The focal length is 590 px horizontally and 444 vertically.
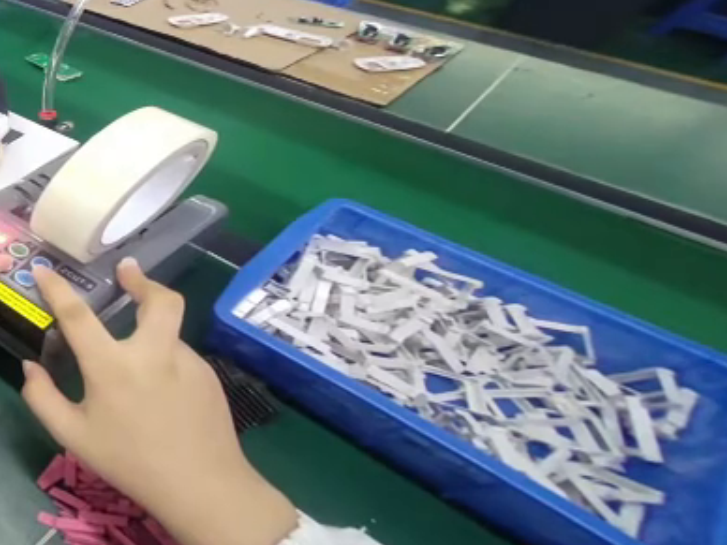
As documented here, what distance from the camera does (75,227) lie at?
27.3cm

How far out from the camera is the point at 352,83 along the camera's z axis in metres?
0.864

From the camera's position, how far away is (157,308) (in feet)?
0.996

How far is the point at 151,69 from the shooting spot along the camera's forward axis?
0.732 metres

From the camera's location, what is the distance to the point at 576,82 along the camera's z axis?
108.7 centimetres

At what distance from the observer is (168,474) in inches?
11.42

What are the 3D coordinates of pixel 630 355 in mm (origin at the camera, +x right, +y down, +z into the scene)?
(142, 61, 586)

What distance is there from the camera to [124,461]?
28.8cm

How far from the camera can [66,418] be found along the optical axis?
29.5 centimetres

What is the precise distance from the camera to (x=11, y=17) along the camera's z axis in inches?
33.66
